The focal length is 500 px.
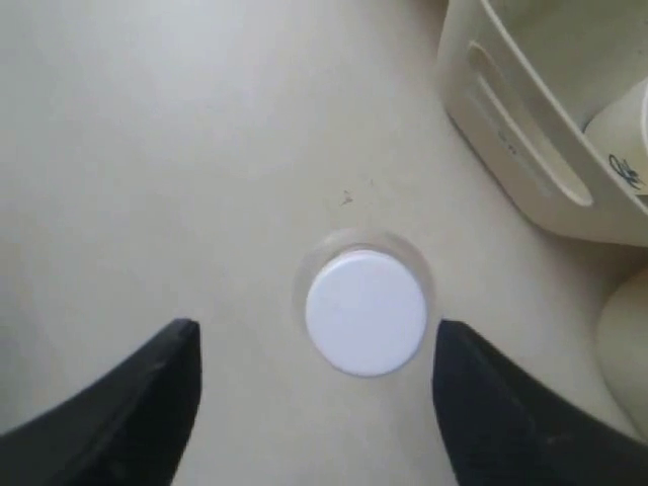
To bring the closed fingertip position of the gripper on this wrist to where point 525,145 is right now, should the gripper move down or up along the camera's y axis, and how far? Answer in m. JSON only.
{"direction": "up", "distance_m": 0.065}

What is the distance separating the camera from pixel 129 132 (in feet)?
1.076

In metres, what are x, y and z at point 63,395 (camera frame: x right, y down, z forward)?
(-0.166, 0.111, 0.323)

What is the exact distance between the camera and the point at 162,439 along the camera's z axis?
0.094m

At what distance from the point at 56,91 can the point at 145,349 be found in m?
0.298

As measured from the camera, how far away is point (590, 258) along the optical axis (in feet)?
0.964

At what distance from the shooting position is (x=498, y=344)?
0.297 meters

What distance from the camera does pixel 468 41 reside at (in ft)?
0.684

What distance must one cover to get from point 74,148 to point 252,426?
0.699ft

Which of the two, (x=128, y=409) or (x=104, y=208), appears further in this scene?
(x=104, y=208)

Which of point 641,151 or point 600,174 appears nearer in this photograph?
point 600,174

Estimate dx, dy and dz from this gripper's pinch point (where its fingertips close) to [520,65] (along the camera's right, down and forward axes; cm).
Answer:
(7.0, -8.7, 5.6)

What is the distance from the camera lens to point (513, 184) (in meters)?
0.274

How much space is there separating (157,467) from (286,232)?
0.225 meters

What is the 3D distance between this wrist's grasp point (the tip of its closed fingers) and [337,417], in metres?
0.204

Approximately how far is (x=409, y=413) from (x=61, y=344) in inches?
8.85

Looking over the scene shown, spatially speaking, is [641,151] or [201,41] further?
[201,41]

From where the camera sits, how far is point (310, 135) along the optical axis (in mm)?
315

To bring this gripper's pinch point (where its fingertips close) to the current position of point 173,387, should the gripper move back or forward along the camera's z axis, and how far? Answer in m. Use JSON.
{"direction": "back", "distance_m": 0.021}

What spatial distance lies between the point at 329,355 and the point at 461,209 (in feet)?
0.578

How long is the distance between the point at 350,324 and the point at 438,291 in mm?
160

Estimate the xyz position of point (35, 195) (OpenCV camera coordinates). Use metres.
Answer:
(-0.189, -0.017, 0.332)

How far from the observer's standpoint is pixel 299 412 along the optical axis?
0.307 meters

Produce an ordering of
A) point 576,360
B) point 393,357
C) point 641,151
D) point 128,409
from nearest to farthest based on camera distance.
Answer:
point 128,409 < point 393,357 < point 641,151 < point 576,360

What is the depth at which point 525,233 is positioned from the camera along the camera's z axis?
29.9 cm

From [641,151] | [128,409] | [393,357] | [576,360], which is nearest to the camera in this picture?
[128,409]

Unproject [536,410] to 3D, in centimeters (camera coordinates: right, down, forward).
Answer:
(3.4, 3.0, 8.0)
